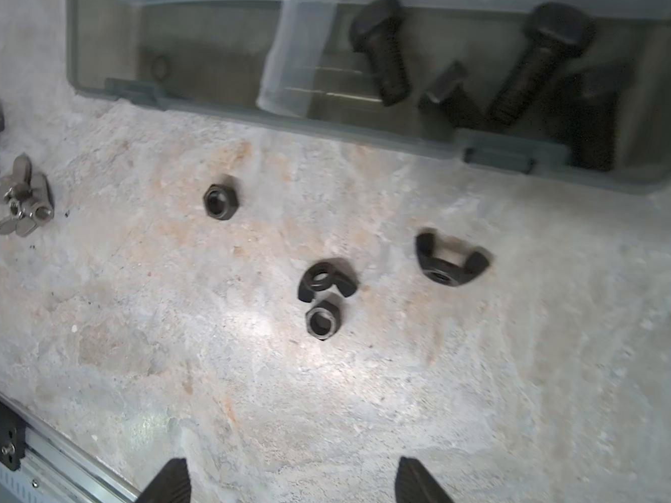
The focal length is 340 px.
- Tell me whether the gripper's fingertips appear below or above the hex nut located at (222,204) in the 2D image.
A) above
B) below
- B
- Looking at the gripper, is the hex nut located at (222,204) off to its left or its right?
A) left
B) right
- A
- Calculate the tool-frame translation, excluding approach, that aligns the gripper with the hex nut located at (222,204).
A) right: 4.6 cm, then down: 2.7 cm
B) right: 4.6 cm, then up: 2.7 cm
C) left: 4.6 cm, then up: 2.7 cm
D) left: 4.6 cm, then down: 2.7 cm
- C
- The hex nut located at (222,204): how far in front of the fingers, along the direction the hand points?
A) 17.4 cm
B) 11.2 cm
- A
